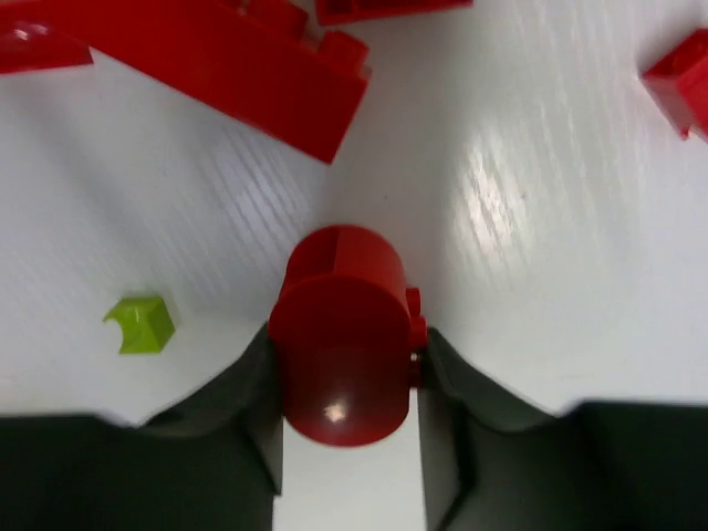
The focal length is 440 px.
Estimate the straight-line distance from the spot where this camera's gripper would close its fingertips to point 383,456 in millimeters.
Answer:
71

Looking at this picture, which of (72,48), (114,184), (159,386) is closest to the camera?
(72,48)

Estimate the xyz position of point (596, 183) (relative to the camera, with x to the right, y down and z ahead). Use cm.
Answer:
(6.7, -2.5, 12.4)

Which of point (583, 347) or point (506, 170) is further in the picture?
point (583, 347)

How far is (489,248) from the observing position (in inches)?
5.35

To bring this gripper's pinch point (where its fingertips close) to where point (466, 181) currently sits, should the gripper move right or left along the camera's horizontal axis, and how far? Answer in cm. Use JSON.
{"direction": "right", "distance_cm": 3.3}

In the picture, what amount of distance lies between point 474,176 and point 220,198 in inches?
2.99

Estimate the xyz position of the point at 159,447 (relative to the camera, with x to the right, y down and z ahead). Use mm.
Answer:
(-17, 15, 36)

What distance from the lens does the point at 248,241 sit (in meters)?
0.14

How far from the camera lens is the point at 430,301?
5.78 inches

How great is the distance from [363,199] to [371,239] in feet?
0.04

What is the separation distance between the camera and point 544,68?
11.0cm

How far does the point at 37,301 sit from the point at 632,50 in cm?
20.3

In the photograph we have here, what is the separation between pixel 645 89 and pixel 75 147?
15.9cm

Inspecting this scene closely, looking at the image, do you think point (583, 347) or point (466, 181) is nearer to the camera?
point (466, 181)

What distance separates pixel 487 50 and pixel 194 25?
69 mm

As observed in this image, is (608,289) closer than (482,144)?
No

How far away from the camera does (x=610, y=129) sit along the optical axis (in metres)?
0.12

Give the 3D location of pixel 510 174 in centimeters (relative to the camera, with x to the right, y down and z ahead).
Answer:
(4.2, -2.8, 12.4)

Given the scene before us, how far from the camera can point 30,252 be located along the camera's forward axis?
147 mm

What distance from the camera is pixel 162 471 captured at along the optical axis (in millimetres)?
37

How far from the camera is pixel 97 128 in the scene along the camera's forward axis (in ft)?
0.41

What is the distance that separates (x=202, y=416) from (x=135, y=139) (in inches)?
3.54

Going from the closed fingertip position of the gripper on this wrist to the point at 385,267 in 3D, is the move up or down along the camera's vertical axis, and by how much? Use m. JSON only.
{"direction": "up", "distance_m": 0.023}

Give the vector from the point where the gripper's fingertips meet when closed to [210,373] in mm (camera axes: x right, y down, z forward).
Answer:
(-56, 18, 21)

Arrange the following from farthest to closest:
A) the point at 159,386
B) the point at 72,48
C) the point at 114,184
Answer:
1. the point at 159,386
2. the point at 114,184
3. the point at 72,48

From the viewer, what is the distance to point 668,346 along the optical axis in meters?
0.15
